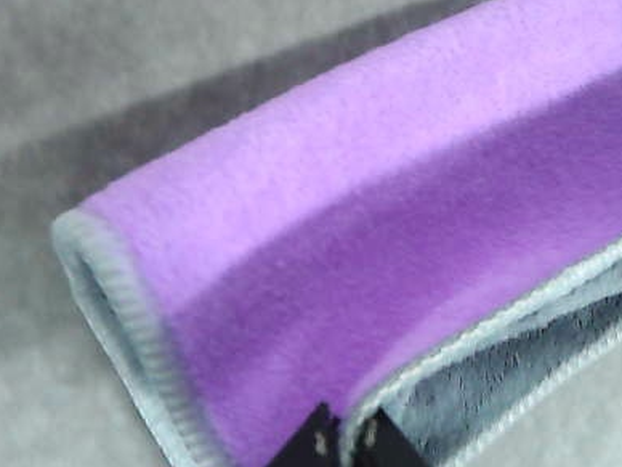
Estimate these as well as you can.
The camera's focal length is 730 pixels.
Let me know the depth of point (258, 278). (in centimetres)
14.7 centimetres

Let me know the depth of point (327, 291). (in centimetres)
15.3 centimetres

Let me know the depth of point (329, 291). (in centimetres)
15.3 centimetres

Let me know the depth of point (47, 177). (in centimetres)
14.3 centimetres

